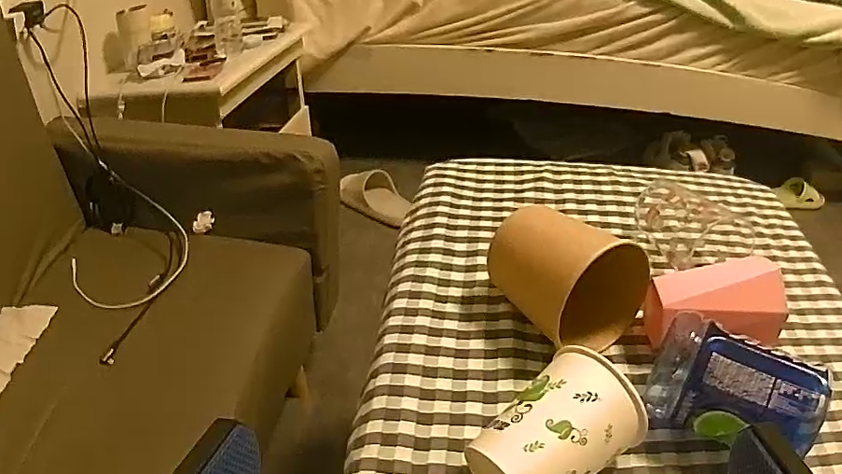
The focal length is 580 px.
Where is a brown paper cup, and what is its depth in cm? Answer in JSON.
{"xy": [568, 274], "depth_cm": 34.7}
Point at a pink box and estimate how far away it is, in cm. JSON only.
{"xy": [715, 297], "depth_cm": 36.9}
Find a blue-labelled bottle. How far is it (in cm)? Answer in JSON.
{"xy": [738, 383], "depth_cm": 29.8}
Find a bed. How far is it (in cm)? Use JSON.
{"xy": [588, 15], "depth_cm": 133.4}
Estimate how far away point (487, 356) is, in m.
0.387
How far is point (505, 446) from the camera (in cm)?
27.0
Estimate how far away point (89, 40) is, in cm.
94.6
